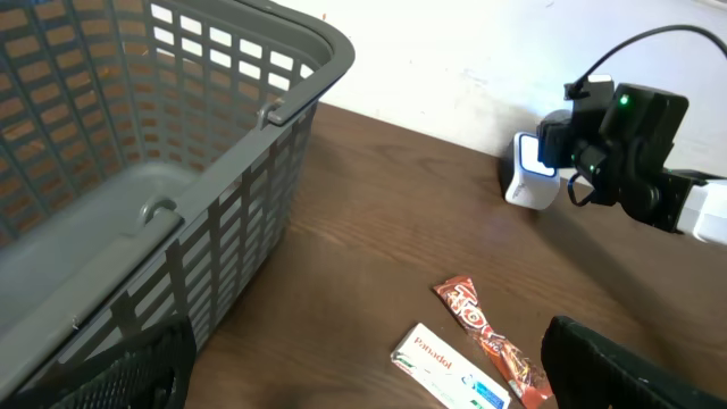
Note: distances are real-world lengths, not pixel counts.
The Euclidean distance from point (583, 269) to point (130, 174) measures 69.1 cm.
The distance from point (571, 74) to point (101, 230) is 74.8 cm.
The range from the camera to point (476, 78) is 67.5 cm.
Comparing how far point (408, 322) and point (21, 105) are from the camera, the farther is point (408, 322).
